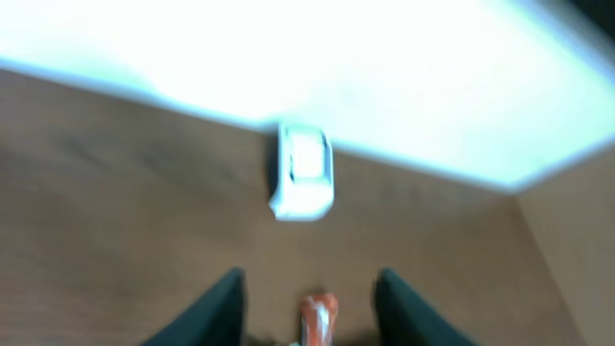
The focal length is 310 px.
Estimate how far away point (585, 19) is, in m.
0.469
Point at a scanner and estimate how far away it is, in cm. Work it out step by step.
Pixel: (303, 183)
Endpoints: (300, 220), (305, 125)
Span in pixels = sqrt((305 - 300)^2 + (220 - 125)^2) = 95 px
Physical span ≈ 15.2 cm
Distance from the camera = focal length * physical span / span in pixels = 310 * 15.2 / 95 = 49.6 cm
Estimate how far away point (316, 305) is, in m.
0.420
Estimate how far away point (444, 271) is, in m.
0.615
